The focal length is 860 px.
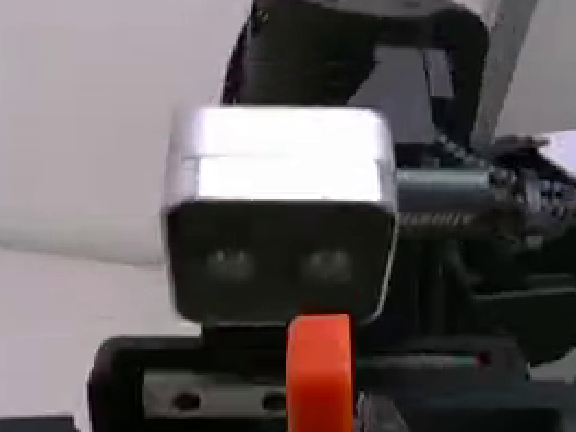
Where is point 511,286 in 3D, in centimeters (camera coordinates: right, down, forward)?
(7.4, 2.3, 28.0)

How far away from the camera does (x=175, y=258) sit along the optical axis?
15.5 centimetres

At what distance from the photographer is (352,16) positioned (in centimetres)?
23.0

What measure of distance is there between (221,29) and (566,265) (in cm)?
64.4

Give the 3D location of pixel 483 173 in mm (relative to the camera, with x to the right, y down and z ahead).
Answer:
(38, -8, 164)

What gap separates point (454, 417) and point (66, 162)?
797mm

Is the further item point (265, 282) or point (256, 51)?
point (256, 51)

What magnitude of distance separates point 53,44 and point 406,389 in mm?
760

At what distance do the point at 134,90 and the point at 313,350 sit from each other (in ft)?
2.760

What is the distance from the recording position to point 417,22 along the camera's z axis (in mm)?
237

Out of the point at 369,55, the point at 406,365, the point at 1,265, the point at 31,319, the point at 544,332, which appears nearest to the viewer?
the point at 406,365

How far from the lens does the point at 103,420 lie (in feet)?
0.654

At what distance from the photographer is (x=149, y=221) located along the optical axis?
3.172 ft

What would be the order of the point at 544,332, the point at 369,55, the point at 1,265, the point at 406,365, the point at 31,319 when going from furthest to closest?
the point at 1,265 → the point at 31,319 → the point at 544,332 → the point at 369,55 → the point at 406,365

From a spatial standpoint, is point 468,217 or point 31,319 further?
point 31,319

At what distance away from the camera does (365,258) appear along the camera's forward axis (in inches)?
6.22

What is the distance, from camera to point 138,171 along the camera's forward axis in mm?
940

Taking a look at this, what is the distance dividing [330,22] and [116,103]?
70.3 cm

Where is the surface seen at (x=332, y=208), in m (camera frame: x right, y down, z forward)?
(0.008, -0.002, 0.148)

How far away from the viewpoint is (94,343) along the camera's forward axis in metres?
0.843

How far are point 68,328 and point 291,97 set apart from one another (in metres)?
0.668

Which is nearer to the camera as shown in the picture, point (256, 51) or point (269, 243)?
point (269, 243)

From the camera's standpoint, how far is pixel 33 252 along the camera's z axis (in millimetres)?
967
